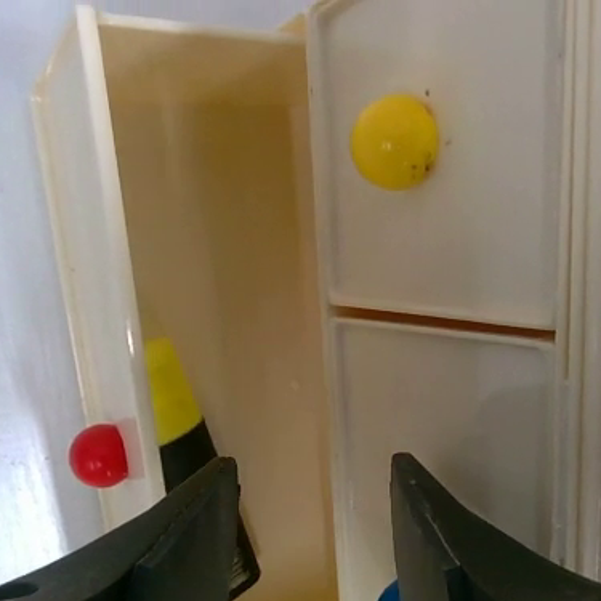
Would the yellow-and-black pen @ (177, 423) survive a crop that discards the right half of the image?
Yes.
Suppose the picture is rotated 270 degrees clockwise. Is the yellow-and-black pen @ (177, 423) then in the top or bottom half?
Bottom.
